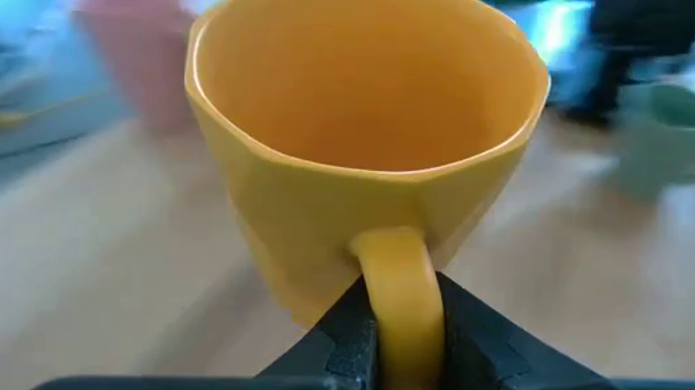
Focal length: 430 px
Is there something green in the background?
Yes, a blurry pale green object is off to the right.
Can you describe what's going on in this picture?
A dark gripper is holding a yellow mug by its handle, and the mug fills much of the view. Behind it is a blurry light wood-coloured surface, with a pink object at the upper left and a pale green one at the right.
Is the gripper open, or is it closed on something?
Closed on the mug's handle.
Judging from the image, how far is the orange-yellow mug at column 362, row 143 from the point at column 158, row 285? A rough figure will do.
16 centimetres
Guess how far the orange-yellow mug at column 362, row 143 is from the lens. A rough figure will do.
16 centimetres
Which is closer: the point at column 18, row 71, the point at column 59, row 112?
the point at column 59, row 112
